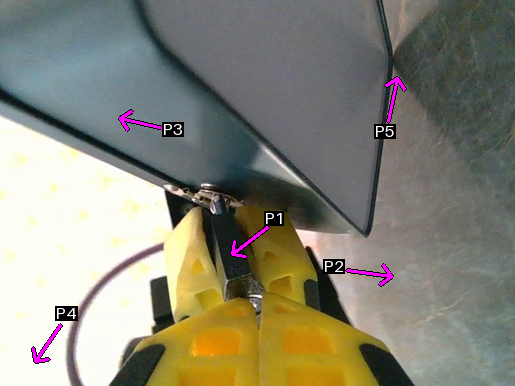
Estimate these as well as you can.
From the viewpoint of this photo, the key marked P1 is 0.093 m away.
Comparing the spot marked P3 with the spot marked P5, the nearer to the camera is the spot marked P3.
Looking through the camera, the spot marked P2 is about 0.259 m away.
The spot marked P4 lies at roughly 0.726 m from the camera.
